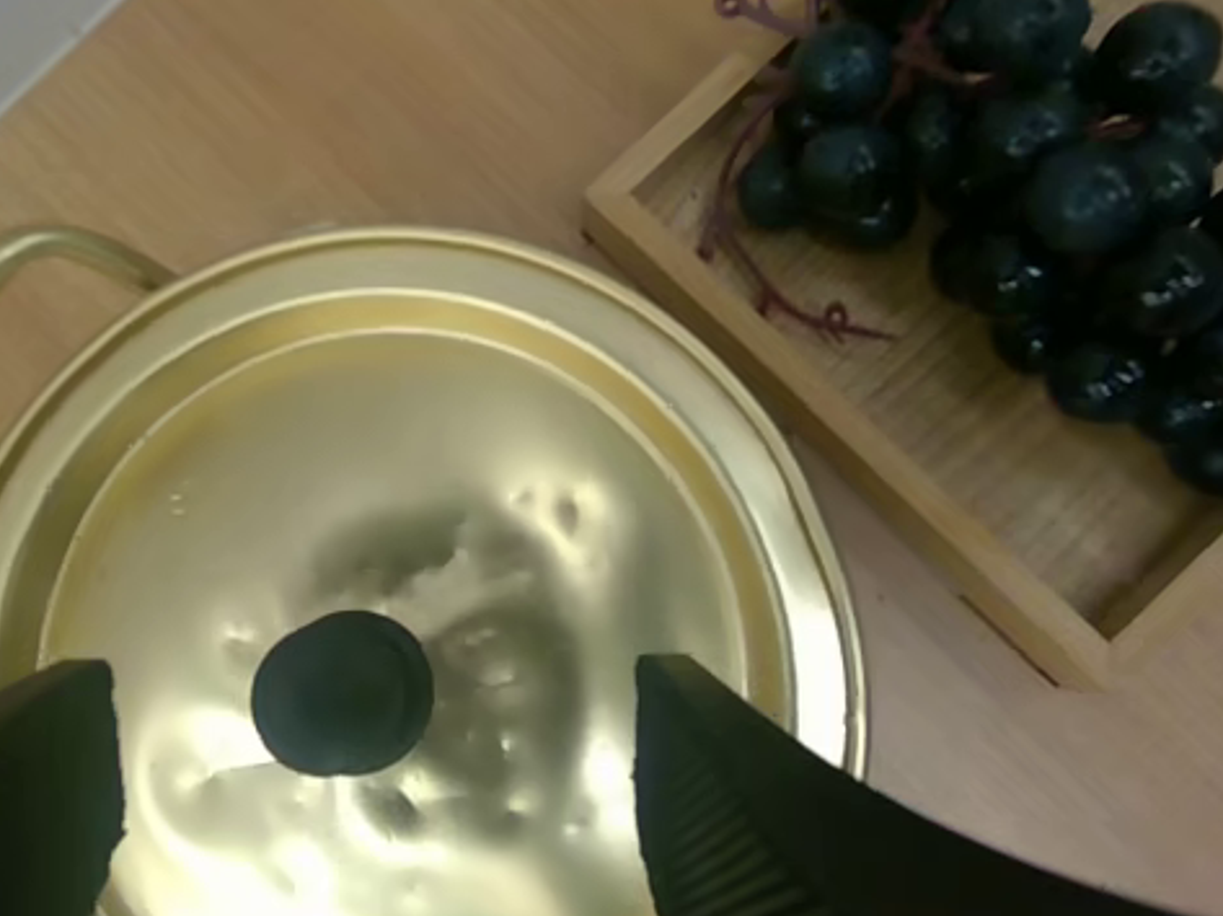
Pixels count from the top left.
Camera-to-black knob at pixel <345, 687> range? (Unit: cm) Number only.
15.2
Compute the depth of the lid at pixel <425, 467> in camera coordinates. (Unit: cm) Number only.
18.7
how wide is the black knob at pixel <345, 687>, more than 5 cm? (Y/N)
N.
